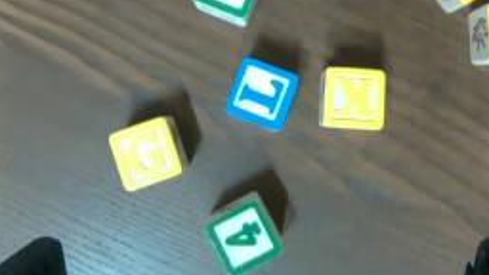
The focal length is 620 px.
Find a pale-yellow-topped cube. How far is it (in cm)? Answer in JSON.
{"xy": [354, 84], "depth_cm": 31.3}
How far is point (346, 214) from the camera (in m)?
0.337
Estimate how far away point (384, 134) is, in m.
0.341
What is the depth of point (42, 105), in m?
0.342
